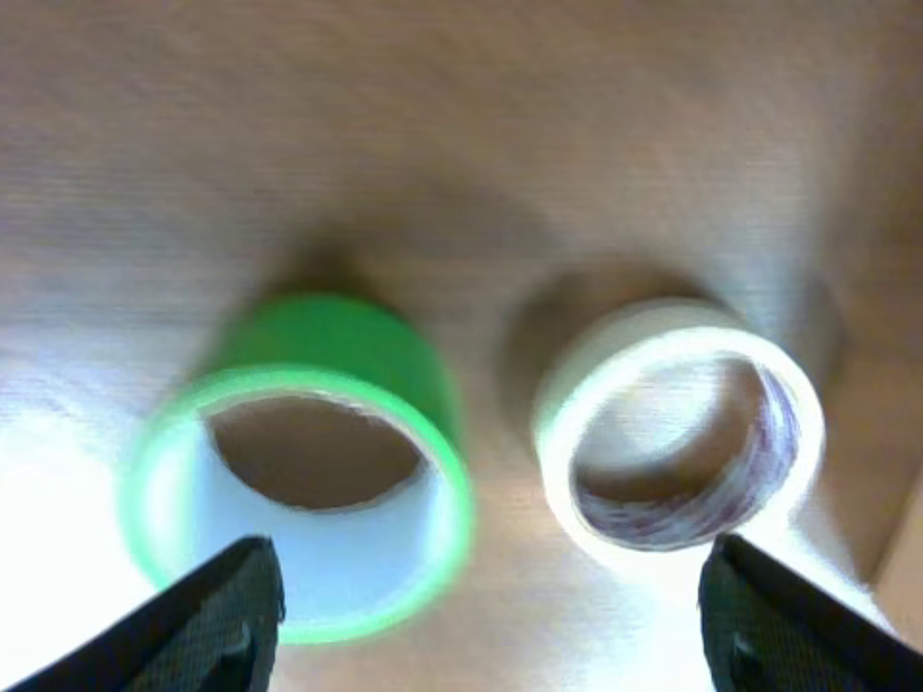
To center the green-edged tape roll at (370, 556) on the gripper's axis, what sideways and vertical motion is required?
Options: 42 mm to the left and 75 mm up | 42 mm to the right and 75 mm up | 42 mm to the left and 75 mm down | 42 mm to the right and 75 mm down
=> 42 mm to the left and 75 mm down
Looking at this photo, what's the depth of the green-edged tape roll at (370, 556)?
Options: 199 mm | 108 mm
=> 199 mm
